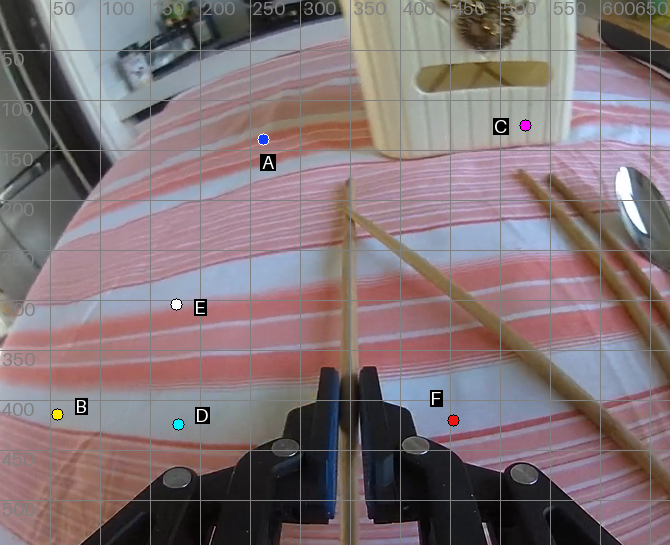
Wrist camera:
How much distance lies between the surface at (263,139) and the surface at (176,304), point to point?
18.6 centimeters
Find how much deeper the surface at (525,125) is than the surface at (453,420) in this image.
9.2 centimeters
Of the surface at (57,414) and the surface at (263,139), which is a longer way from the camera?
The surface at (263,139)
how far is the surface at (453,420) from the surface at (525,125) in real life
20.4 centimeters
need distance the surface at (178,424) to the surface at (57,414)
10.4 centimeters
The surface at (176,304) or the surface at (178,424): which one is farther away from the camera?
The surface at (176,304)
